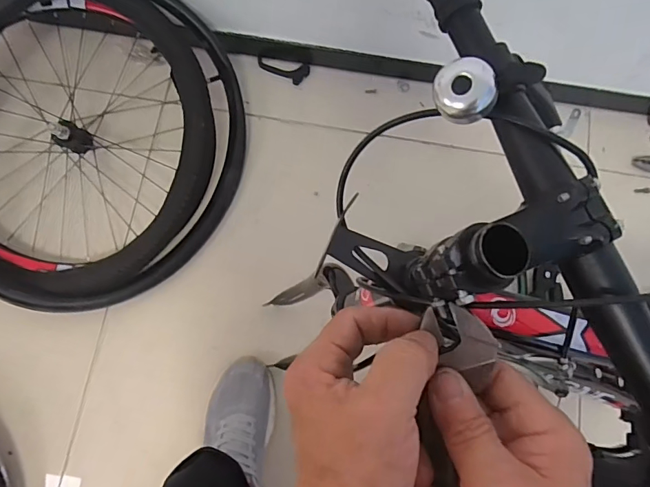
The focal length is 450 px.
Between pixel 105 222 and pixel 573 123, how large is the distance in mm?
866

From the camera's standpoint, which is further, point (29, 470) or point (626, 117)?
point (626, 117)

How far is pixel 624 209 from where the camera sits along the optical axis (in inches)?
31.63

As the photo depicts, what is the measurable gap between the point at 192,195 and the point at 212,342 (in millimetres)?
250

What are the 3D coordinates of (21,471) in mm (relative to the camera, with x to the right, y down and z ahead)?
(-483, 363, 718)

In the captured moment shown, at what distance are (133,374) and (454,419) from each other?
2.217ft

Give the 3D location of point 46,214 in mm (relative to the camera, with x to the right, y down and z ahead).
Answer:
(-482, -51, 783)

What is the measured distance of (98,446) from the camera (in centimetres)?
74.4

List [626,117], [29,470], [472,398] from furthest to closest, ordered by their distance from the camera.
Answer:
1. [626,117]
2. [29,470]
3. [472,398]

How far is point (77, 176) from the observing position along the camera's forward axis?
789 millimetres

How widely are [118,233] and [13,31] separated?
36.8 centimetres

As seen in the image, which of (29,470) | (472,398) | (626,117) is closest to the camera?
(472,398)

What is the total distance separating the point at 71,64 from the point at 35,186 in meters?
0.218

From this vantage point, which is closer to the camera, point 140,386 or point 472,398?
point 472,398

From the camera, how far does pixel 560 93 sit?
0.867 m

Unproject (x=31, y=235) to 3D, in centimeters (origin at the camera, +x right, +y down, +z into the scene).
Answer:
(-51.0, -1.4, 78.6)

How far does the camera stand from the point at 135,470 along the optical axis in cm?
74.4

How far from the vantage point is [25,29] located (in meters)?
0.751

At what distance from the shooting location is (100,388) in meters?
0.758

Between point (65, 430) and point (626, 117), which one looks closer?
point (65, 430)

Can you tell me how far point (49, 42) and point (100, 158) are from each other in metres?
0.207

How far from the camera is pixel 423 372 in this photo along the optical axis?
0.709 feet

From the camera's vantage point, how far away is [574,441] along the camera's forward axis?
0.215m
